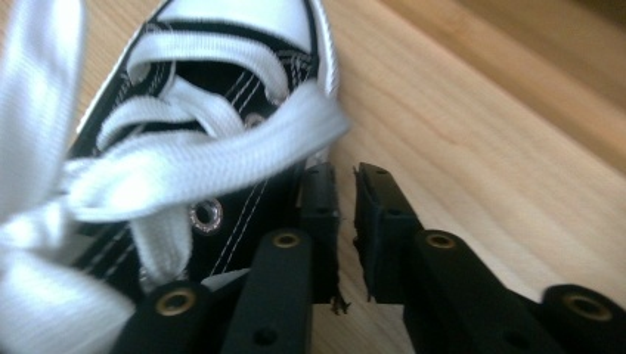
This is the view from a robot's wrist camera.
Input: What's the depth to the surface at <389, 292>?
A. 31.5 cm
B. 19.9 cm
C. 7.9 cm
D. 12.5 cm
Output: C
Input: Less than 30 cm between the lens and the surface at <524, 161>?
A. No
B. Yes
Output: B
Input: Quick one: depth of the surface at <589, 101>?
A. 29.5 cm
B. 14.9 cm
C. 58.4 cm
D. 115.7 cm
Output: B
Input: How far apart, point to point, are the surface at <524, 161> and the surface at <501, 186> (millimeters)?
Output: 19 mm
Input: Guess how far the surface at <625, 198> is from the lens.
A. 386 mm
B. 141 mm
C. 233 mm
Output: B
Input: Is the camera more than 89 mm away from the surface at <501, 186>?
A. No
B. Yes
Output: B
